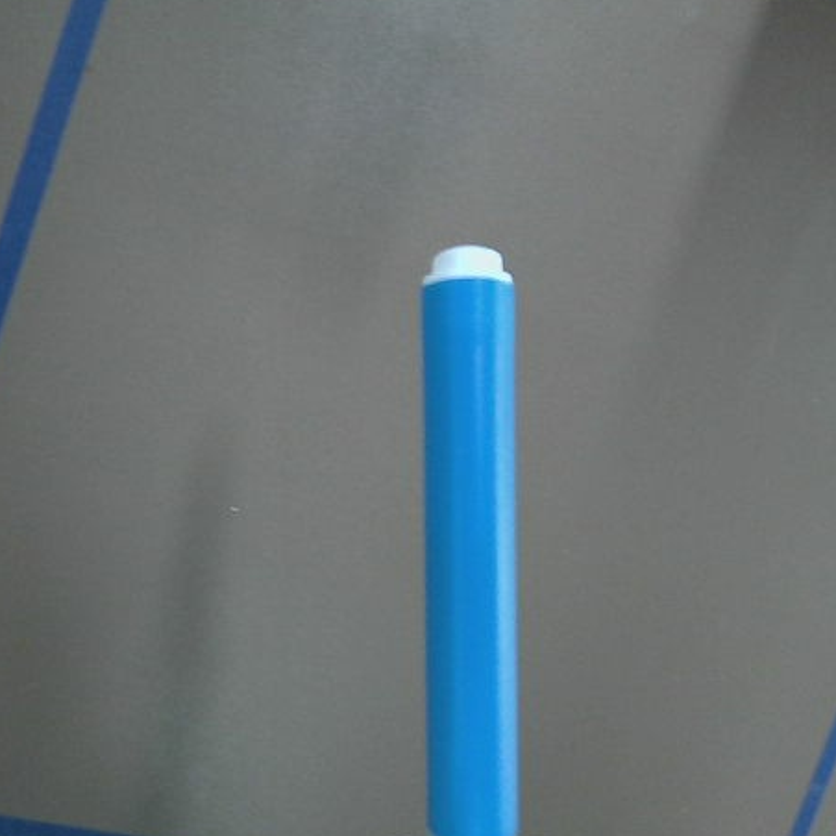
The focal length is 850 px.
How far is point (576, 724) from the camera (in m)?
0.356
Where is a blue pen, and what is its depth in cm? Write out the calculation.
Position in the image: (467, 300)
Opposite edges: (426, 560), (515, 560)
Span in the image = 515 − 426 = 89 px
Actual span ≈ 1.4 cm
Distance = focal length × actual span / span in the image = 850 × 1.4 / 89 = 13.4 cm
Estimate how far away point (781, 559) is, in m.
0.364
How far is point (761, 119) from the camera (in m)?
0.331
